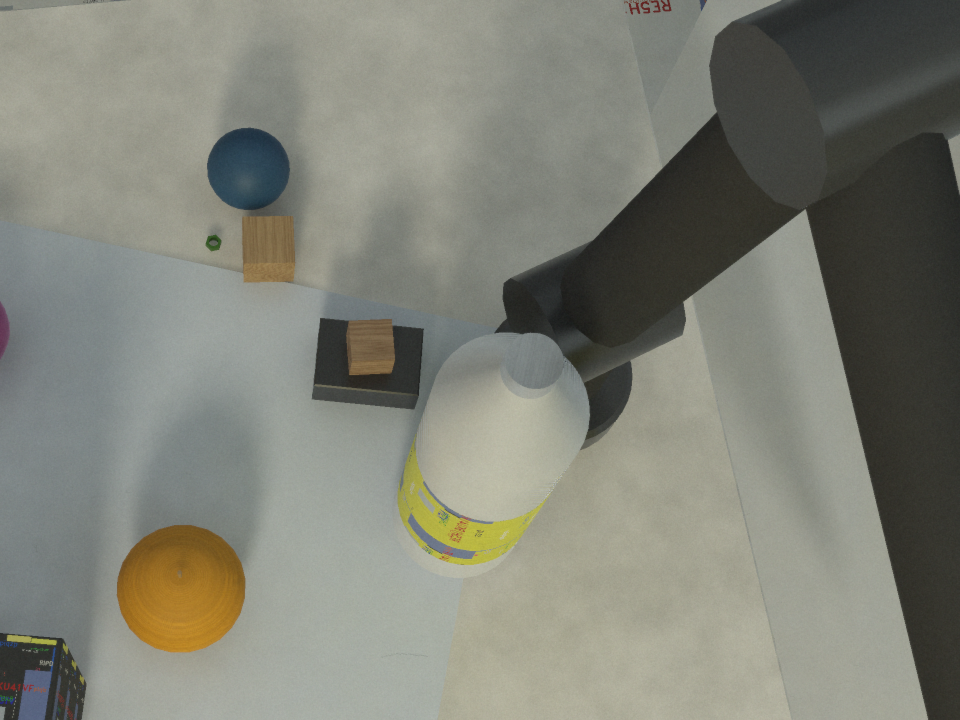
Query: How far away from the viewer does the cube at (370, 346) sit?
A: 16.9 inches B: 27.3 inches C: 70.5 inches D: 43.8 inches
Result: D
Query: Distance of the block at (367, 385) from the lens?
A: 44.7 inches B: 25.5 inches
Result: A
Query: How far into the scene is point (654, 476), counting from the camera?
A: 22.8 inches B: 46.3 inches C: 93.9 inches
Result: B
